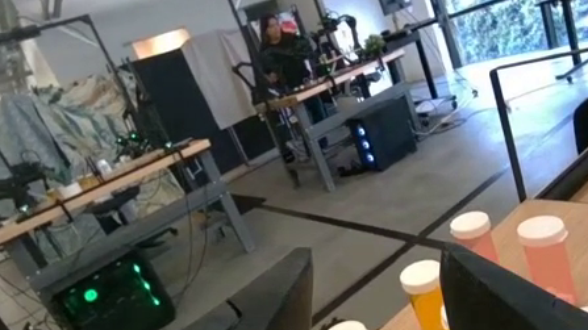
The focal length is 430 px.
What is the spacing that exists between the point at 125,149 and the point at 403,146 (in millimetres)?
2083

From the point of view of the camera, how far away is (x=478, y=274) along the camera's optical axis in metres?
0.081

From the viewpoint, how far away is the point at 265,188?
4.149 metres

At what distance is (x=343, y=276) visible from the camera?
6.863 ft

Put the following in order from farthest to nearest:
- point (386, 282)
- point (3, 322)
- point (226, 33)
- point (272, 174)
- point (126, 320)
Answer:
point (272, 174), point (226, 33), point (3, 322), point (126, 320), point (386, 282)

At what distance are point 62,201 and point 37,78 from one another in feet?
4.512

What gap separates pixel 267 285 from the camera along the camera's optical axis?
8.0cm

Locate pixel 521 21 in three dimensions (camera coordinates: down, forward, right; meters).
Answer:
(-1.391, 3.992, 2.205)

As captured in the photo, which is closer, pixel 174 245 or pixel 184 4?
pixel 174 245

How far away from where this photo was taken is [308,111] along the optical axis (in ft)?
11.257

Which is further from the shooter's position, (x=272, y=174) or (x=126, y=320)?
(x=272, y=174)

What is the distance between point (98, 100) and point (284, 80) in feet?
4.451

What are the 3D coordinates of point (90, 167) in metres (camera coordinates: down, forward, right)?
(0.020, 2.577, -1.166)

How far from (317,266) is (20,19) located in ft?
9.425

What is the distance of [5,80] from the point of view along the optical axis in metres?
3.077

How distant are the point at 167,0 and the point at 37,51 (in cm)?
113.7

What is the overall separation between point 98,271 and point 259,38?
2.041 m

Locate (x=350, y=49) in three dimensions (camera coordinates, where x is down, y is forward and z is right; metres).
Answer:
(-0.906, 3.377, 0.453)

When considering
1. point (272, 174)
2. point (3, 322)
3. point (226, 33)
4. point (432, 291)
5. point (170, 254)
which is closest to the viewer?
point (432, 291)

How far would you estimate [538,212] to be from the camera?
0.353m

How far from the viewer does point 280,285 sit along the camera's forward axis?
0.080 meters

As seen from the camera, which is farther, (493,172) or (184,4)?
(184,4)

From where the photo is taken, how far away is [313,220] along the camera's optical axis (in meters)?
2.950
